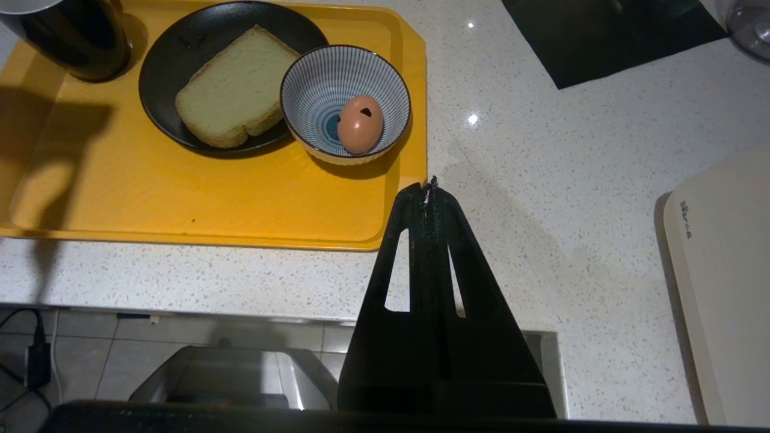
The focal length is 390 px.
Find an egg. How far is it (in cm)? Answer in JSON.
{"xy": [360, 122], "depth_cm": 33.9}
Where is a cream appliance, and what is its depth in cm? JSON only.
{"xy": [721, 271], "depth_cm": 30.3}
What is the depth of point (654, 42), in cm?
48.1
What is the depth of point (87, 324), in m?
1.16
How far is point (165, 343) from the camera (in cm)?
114.6
